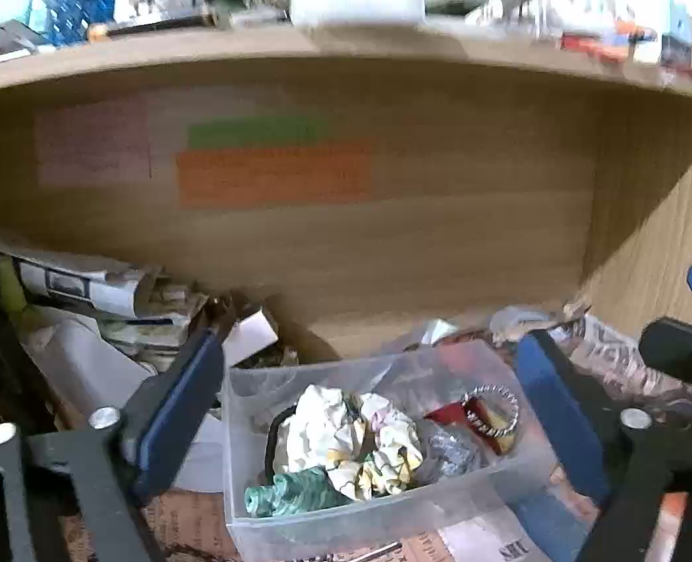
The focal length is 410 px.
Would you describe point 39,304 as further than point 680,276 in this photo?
No

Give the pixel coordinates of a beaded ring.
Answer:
(493,409)

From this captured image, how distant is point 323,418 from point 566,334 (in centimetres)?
41.7

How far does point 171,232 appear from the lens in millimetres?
409

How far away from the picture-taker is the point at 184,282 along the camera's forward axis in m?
0.426

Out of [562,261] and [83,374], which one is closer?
[83,374]

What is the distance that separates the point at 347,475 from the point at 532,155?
0.410 m

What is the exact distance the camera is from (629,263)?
42.1 cm

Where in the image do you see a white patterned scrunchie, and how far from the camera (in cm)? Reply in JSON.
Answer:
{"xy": [351, 432], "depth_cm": 26.8}

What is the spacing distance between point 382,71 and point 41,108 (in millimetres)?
371

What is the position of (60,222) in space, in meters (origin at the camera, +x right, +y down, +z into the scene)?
(-0.328, -0.054, 0.377)

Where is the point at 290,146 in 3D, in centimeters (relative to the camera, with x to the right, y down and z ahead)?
(-5.7, -13.5, 39.4)

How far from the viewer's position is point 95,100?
325mm

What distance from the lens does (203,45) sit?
161mm

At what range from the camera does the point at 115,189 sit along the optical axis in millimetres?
378

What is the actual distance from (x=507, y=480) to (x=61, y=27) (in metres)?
0.435

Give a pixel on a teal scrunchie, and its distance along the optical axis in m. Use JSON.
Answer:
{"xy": [292, 495], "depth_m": 0.214}

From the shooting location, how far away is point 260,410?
384 mm

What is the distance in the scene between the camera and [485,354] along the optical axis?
0.386 m

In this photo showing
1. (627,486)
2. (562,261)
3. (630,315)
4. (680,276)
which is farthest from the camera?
(562,261)

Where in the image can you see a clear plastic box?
(265, 524)
